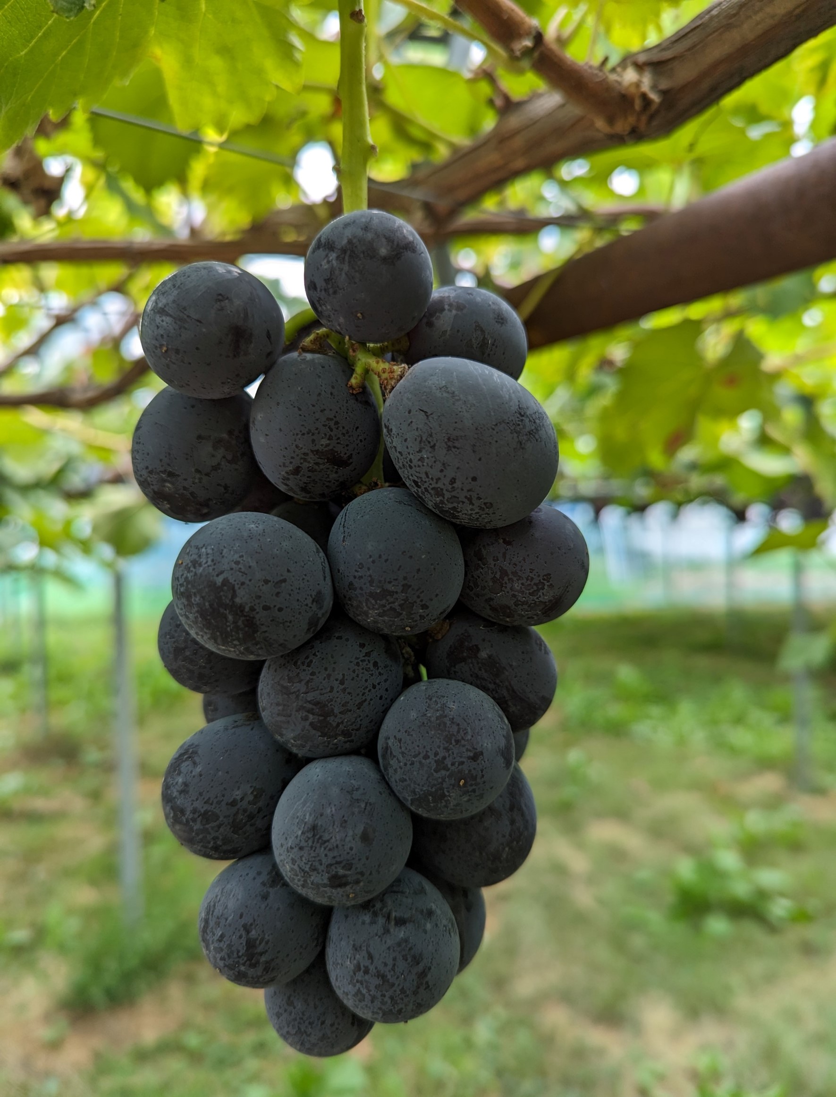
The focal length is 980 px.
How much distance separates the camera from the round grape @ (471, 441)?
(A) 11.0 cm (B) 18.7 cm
B
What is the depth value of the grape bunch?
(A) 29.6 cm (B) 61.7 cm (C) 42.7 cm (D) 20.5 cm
D
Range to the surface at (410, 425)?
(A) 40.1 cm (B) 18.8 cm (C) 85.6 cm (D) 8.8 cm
B
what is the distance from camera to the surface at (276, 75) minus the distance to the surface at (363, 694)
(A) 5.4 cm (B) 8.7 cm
A
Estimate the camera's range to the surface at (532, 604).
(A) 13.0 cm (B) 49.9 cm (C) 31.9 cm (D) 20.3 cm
D
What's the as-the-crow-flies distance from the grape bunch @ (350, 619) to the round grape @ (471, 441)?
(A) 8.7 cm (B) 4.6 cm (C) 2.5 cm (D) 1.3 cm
B
